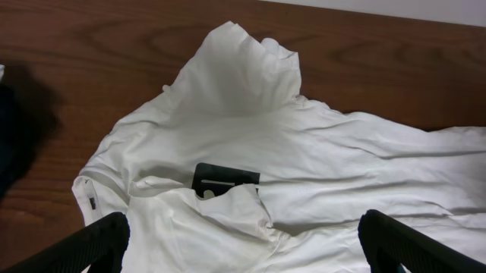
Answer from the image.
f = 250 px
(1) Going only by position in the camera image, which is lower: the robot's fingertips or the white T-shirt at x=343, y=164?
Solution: the robot's fingertips
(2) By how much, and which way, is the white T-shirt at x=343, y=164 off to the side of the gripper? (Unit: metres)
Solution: right: 0.145
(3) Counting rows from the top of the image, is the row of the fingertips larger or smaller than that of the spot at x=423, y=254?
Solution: smaller
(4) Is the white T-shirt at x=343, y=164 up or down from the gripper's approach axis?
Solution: down
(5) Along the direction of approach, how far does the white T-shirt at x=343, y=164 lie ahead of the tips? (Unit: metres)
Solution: 0.237
